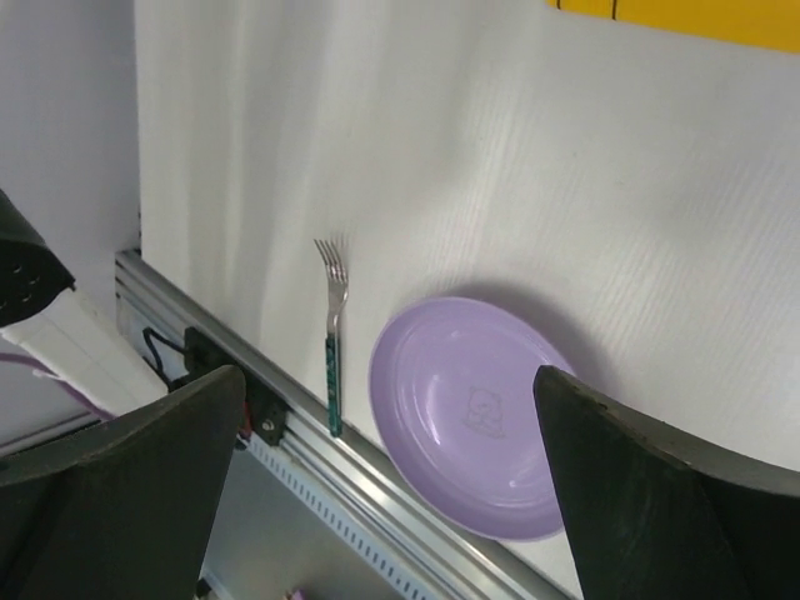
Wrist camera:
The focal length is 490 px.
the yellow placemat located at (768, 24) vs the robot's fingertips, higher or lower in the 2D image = higher
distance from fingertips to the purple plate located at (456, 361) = 25.2 cm
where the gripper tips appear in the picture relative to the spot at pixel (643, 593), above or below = above
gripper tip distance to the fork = 31.3 cm
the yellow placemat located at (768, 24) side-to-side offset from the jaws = right 17.7 cm
